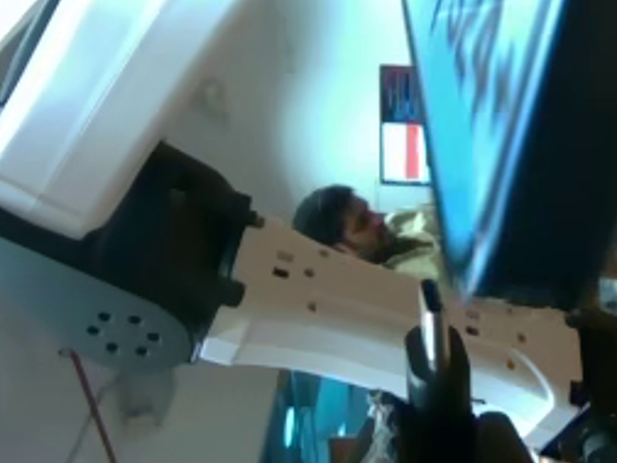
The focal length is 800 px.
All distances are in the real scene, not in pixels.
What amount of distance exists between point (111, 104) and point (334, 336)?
0.523 ft

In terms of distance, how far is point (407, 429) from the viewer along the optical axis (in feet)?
0.280

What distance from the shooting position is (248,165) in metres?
4.568

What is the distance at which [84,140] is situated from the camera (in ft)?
1.082

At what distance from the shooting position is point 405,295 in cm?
42.1

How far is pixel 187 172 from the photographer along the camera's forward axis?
0.407 m

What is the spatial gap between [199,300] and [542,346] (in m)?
0.179

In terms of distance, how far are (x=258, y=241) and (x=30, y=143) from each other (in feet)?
0.389

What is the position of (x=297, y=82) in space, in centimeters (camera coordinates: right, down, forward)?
(-4.6, -78.4, 420.5)

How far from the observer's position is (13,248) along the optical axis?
36.1 cm

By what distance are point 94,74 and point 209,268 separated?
4.65 inches

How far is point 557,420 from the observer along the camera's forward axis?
411 millimetres

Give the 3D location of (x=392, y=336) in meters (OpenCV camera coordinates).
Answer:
(0.044, 0.053, 0.408)

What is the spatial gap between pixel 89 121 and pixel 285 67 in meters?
3.939

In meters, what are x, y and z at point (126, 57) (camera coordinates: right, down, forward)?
(-0.064, -0.063, 0.298)

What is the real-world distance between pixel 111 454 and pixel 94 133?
4.936 meters

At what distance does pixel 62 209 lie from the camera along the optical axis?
358 millimetres

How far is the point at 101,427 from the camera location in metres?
5.003
